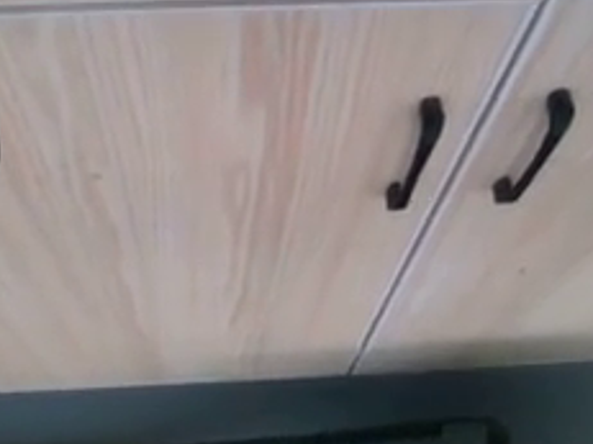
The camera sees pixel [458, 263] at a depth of 707 mm.
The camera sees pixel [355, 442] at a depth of 1060 mm.
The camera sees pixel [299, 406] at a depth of 1067 mm.
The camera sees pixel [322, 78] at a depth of 438 mm.
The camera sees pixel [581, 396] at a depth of 1112 mm.
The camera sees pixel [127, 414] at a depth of 1042 mm.
